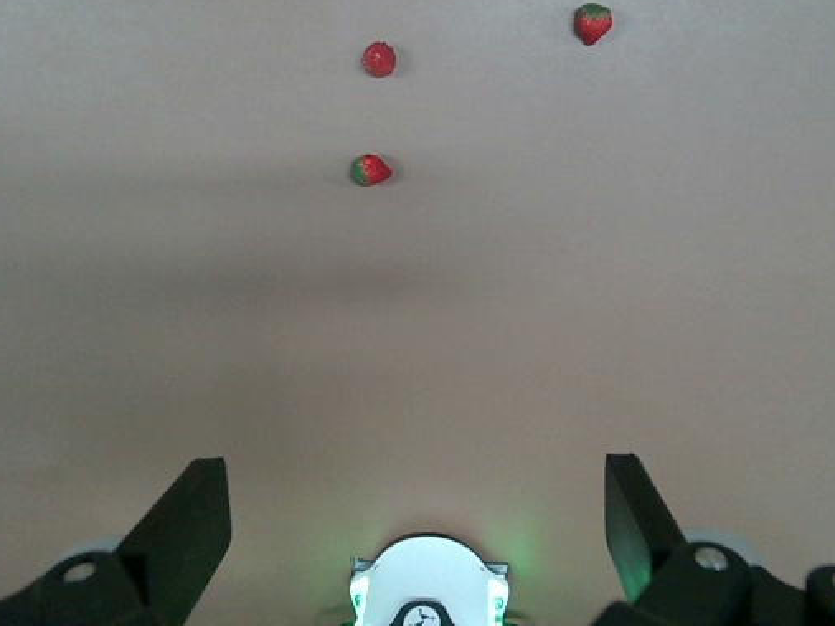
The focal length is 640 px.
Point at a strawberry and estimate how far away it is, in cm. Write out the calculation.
Location: (593, 18)
Edges: (578, 34), (606, 6)
Size in pixels = √((606 − 578)² + (34 − 6)²) = 40 px
Real size ≈ 3.5 cm
Depth = focal length × real size ÷ size in pixels = 640 × 3.5 ÷ 40 = 56.0 cm
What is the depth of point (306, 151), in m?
0.650
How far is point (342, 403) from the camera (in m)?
0.722
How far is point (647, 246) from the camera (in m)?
0.664
